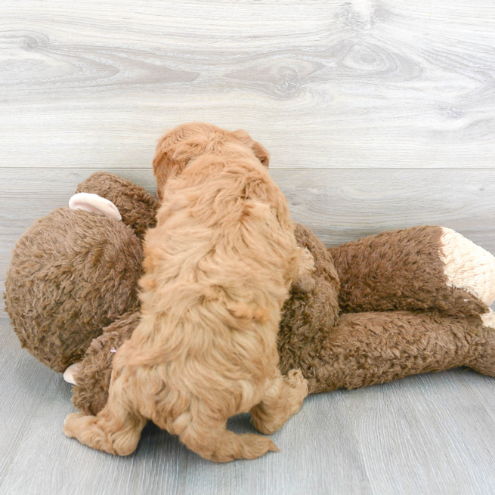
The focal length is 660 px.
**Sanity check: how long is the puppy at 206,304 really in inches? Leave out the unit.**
11.5

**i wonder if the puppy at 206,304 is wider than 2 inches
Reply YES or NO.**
YES

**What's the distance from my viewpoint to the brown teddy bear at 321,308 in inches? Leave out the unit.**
29.1

